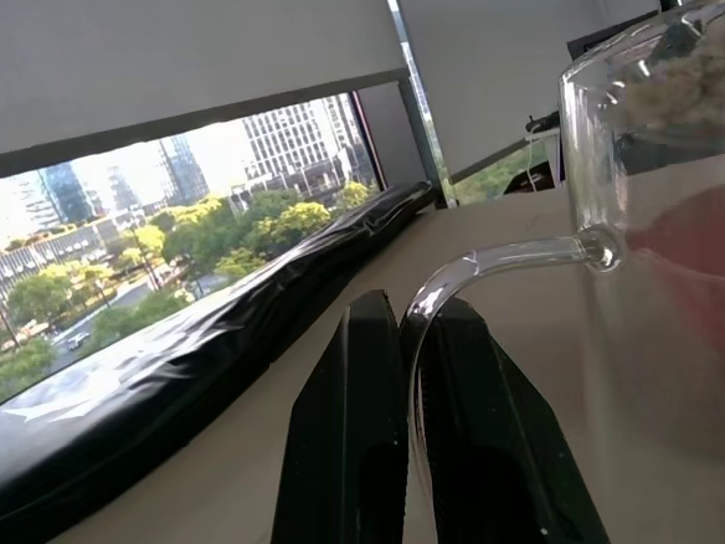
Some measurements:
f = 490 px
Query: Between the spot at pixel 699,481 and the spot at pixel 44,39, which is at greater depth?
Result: spot at pixel 44,39
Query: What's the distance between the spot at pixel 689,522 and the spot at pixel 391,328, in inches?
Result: 3.7
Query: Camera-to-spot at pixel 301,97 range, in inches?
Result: 29.8
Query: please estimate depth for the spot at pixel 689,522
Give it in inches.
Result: 4.6
